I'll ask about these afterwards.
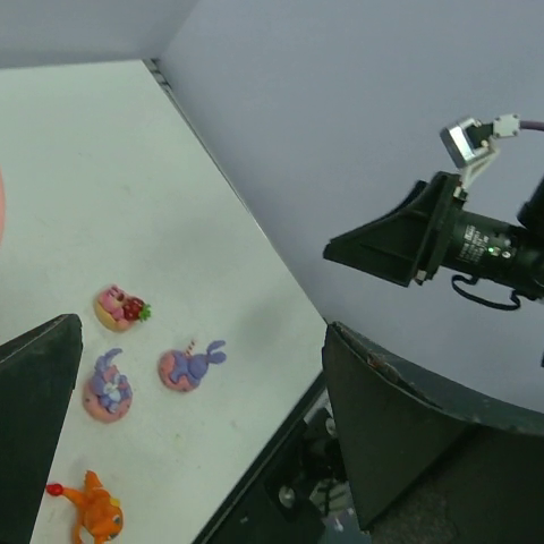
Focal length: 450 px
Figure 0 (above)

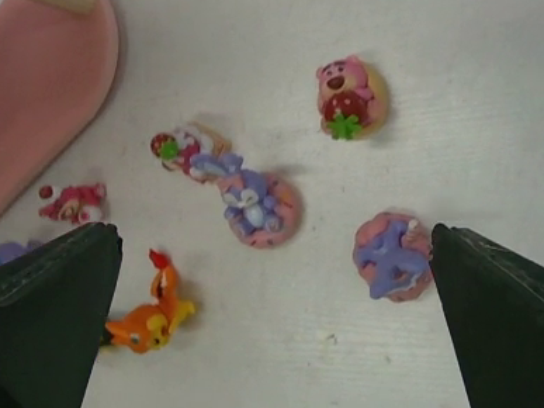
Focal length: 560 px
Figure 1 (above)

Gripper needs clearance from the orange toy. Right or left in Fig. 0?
right
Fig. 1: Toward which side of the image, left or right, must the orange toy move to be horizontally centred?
right
